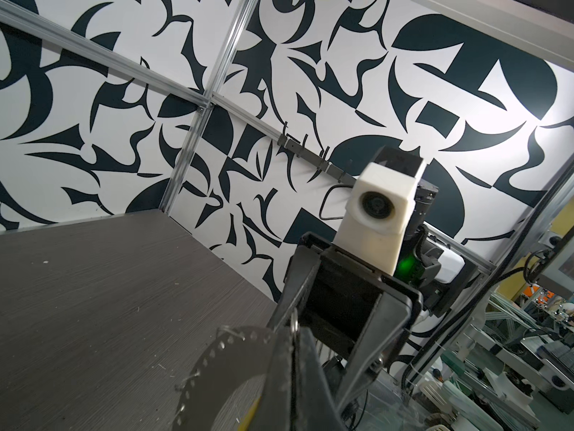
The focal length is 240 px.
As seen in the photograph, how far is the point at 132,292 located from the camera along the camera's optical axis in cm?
57.5

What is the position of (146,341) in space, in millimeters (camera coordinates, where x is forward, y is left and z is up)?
(499, 282, -234)

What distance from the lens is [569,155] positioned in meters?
0.582

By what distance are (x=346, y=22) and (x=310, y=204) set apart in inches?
20.74

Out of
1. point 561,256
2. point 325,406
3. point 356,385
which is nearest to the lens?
point 325,406

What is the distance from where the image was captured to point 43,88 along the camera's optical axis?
49.1 cm

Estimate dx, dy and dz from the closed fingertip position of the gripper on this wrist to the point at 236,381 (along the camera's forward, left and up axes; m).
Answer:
(0.025, 0.026, -0.028)

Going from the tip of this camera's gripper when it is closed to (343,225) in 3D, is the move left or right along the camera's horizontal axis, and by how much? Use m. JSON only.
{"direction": "right", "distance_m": 0.043}

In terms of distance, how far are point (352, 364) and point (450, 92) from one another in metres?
0.769

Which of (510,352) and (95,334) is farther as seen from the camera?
(510,352)

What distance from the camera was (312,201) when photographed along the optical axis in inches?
31.46

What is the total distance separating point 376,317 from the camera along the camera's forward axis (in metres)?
0.148

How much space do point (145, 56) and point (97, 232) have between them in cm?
45.6

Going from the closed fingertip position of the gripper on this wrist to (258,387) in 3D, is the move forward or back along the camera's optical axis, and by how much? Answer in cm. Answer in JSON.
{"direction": "back", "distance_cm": 2.7}

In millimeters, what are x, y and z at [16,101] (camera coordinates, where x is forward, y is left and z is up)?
(468, 520, 206)

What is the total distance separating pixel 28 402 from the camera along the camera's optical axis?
1.157ft

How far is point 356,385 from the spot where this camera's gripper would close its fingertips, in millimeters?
75

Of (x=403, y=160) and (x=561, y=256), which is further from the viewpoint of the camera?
(x=561, y=256)

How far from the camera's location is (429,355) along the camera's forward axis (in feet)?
2.382

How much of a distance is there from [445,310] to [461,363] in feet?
2.503

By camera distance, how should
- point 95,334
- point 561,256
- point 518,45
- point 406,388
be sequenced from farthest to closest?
point 406,388
point 518,45
point 561,256
point 95,334

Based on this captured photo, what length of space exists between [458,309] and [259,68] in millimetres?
937

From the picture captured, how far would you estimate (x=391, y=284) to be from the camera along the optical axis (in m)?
0.179

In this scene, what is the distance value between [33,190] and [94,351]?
1.297ft

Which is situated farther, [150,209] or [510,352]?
[150,209]

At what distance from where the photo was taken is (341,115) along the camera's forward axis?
2.418ft

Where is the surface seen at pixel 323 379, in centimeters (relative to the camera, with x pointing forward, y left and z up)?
(7.3, -1.1, -4.5)
